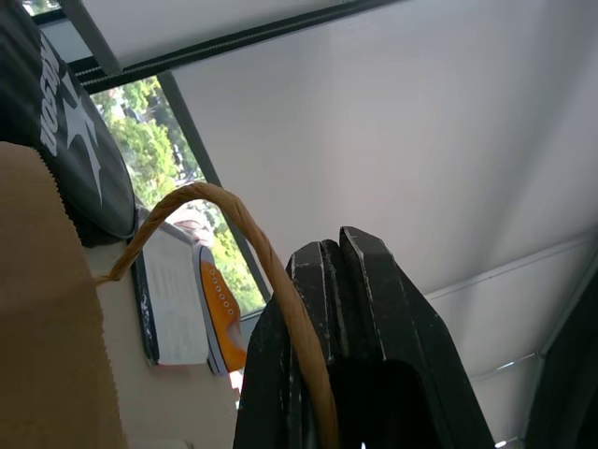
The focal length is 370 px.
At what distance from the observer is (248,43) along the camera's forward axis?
721 mm

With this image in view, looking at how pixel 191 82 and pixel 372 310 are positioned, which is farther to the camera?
pixel 191 82

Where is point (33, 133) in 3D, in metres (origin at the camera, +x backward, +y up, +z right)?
(-0.310, 0.077, -0.227)

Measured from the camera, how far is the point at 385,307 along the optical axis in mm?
62

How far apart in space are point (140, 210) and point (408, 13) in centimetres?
65.5

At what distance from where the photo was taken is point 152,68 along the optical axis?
0.697 m

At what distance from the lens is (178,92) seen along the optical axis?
736 millimetres

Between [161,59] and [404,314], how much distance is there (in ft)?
2.516

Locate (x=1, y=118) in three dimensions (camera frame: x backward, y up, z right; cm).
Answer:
(-28.2, 8.2, -23.2)

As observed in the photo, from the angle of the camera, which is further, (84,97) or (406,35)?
(406,35)

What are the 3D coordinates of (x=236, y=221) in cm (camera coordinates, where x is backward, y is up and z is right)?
(-7.1, 0.0, -1.2)

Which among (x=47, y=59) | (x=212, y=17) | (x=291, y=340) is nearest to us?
(x=291, y=340)

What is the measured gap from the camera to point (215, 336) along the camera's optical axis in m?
0.698

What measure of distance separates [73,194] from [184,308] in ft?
0.893

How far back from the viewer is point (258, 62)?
2.449ft

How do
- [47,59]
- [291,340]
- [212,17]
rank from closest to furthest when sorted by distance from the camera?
[291,340]
[47,59]
[212,17]

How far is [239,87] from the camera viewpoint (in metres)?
0.769

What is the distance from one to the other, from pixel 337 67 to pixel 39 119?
61.7cm

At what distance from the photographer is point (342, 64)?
2.600 ft

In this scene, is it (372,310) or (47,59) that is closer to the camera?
(372,310)

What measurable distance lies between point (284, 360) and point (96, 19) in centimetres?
74.1

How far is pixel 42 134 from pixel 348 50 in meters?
0.632

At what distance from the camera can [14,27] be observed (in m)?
0.346
